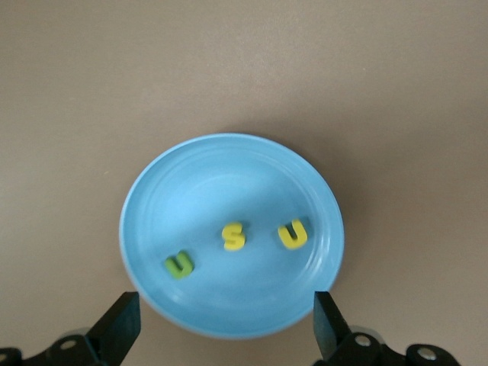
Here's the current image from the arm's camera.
Input: If the arm's fingers were set just wide enough for the blue plate near <229, 191>, would they be too narrow for the olive-green arch letter near <179, 265>?
Options: no | yes
Output: no
Input: When grasped by the same hand, would the blue plate near <229, 191> stick out further from the fingers than the olive-green arch letter near <179, 265>?
Options: no | yes
Output: yes
Input: If the camera were centred on the olive-green arch letter near <179, 265> and should pan to centre the yellow arch letter near <293, 234>, which pan direction would be an error, right or left?
Options: right | left
Output: left
Input: Viewed from the camera, which direction does the olive-green arch letter near <179, 265> move if it trades places with the yellow arch letter near <293, 234>: left or right?
Options: right | left
Output: right
